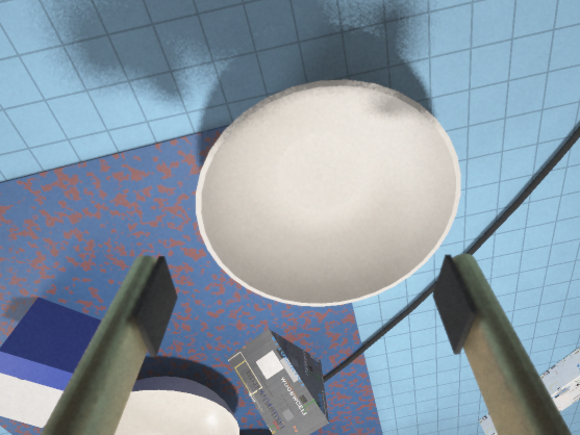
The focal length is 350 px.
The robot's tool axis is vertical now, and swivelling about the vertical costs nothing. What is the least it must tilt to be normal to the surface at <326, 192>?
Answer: 0°.
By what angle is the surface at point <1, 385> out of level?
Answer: 0°.
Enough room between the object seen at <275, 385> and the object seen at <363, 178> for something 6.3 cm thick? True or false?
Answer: True.
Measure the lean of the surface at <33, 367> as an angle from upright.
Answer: 89°.
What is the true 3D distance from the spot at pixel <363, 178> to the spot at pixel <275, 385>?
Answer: 22.6 cm.
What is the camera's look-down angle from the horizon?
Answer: 55°.
